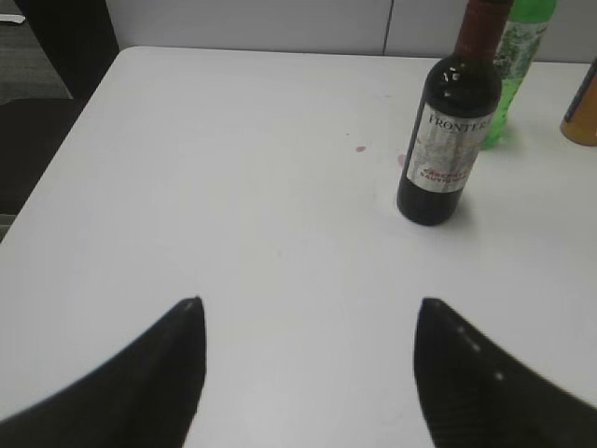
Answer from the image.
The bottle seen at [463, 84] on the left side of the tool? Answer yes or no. no
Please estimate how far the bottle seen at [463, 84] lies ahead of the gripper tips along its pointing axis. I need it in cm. 25.7
